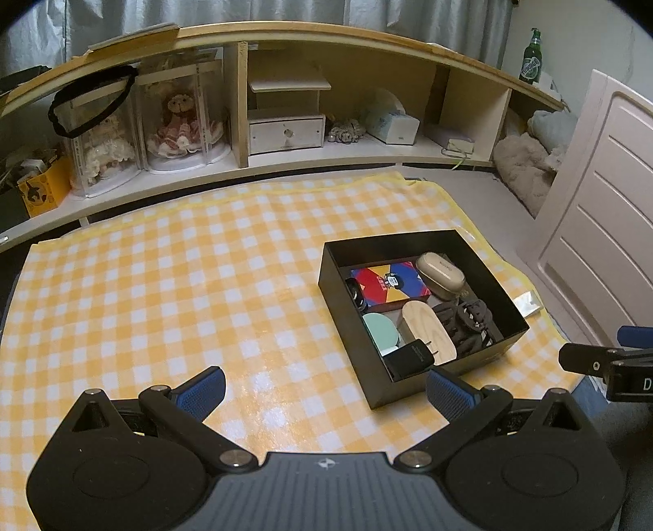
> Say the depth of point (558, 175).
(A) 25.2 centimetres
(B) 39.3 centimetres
(B)
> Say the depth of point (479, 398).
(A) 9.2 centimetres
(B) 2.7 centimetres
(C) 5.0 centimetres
(A)
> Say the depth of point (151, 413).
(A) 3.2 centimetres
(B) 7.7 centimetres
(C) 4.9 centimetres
(B)
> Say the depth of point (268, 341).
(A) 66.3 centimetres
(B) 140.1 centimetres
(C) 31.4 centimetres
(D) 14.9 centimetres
(C)
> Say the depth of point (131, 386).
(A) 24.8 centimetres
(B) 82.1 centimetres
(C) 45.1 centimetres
(A)
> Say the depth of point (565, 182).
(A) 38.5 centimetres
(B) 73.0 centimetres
(A)
